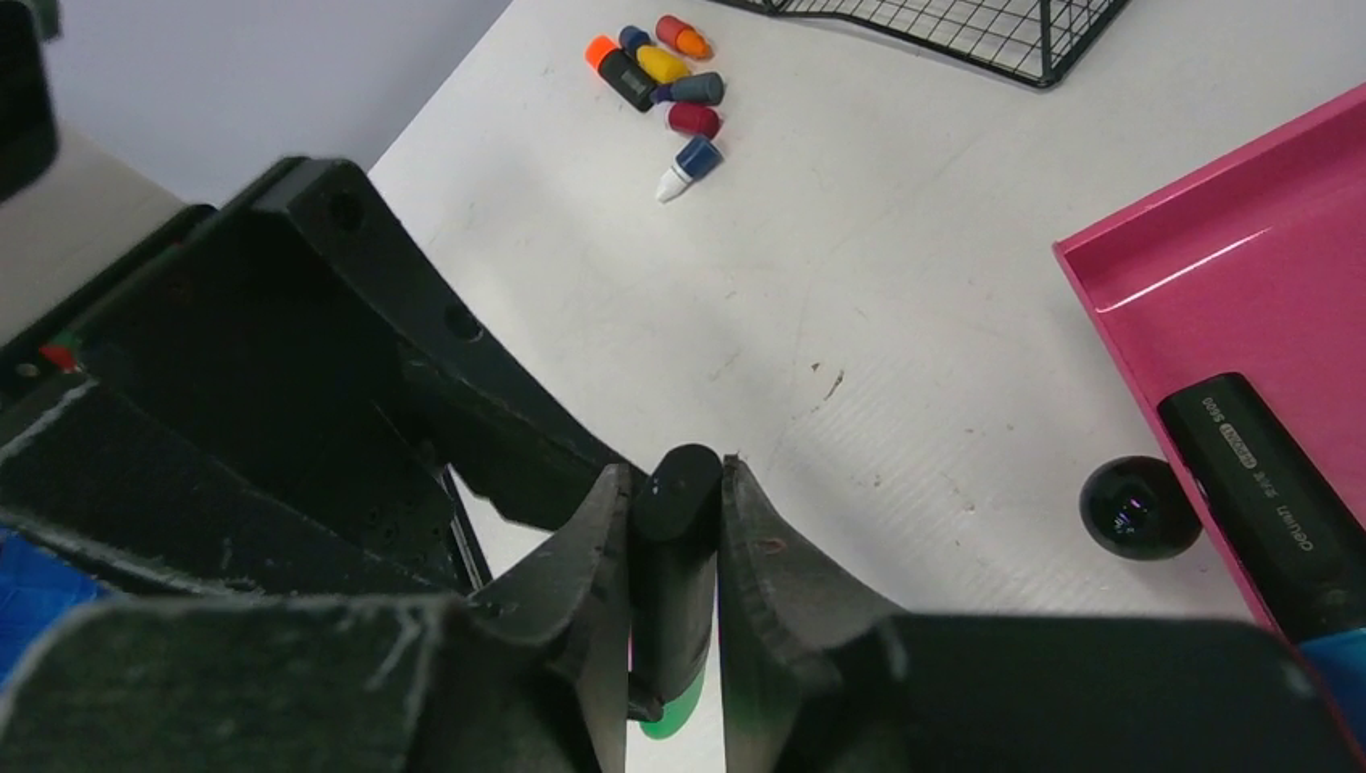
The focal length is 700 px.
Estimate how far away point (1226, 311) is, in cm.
21.7
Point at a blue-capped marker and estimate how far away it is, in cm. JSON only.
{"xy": [699, 157], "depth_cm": 45.4}
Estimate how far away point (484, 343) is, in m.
0.16
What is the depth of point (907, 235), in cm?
36.6
